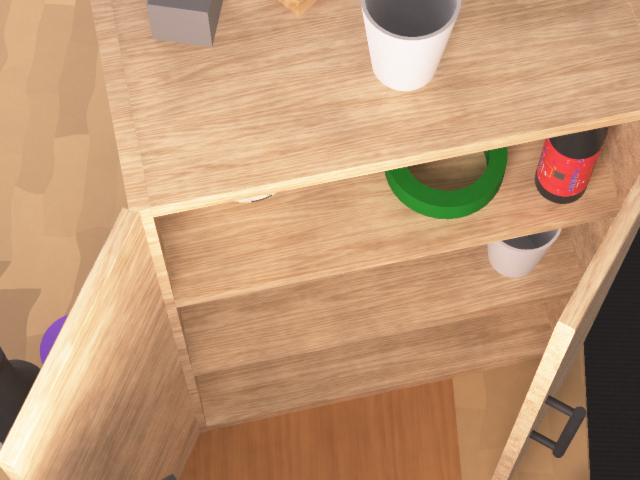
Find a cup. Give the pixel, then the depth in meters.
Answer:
(403, 53), 1.000 meters

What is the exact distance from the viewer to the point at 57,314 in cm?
158.6

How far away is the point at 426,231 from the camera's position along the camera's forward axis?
121.1 cm

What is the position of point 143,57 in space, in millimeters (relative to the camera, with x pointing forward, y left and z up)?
(1075, 136, 141)

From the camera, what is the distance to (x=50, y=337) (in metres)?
1.570

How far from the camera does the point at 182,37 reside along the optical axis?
107.2 cm

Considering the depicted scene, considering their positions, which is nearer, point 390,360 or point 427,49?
point 427,49

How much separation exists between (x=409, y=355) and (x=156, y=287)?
478 mm

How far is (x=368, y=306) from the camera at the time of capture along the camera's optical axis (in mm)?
1376

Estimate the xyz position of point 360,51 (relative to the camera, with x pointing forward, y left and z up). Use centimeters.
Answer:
(107.7, -3.1, 14.6)

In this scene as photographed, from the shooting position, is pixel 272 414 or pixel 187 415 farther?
pixel 272 414

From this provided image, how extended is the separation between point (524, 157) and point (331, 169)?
272mm

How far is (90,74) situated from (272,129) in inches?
28.53

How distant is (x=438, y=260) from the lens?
4.583ft

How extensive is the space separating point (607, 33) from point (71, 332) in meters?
0.470

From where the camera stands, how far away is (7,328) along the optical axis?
1579 mm

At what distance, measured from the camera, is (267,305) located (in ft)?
4.517
